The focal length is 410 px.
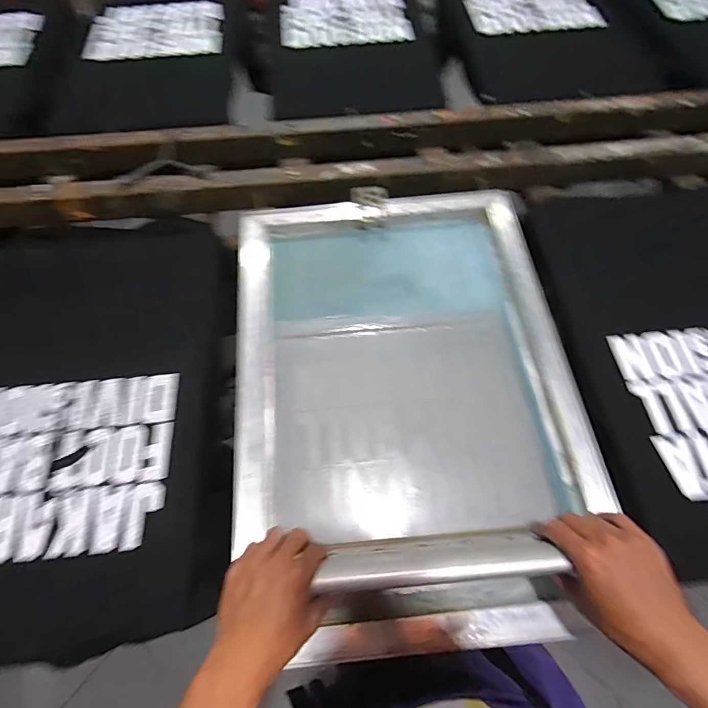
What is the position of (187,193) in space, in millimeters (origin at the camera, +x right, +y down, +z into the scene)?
(-299, -287, 729)

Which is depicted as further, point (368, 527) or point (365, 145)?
point (365, 145)

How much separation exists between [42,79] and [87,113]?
0.11 m

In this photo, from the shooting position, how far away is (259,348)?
623mm

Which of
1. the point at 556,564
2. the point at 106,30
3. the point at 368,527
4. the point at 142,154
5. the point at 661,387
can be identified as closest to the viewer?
the point at 556,564

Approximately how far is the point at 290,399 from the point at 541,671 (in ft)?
1.50

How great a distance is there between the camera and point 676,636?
0.33m

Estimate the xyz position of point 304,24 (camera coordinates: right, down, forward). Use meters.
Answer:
(-0.126, -0.840, 1.043)

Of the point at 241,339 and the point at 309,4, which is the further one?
the point at 309,4

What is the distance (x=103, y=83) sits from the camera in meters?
1.03

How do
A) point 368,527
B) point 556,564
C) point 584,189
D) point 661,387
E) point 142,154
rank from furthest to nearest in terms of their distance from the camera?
point 584,189 > point 142,154 > point 661,387 > point 368,527 > point 556,564

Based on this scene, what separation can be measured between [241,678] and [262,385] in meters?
0.35

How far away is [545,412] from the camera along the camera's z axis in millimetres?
573

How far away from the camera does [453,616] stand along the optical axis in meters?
0.45

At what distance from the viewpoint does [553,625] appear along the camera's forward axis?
43.6cm

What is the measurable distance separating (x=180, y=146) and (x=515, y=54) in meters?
0.88

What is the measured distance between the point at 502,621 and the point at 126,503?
0.48 m

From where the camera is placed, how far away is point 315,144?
2.685 ft

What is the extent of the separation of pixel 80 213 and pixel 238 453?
1.866 feet

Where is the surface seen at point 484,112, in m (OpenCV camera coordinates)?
(0.263, -0.487, 0.825)

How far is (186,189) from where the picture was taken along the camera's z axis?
0.72 meters

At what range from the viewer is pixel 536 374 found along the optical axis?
1.958 feet
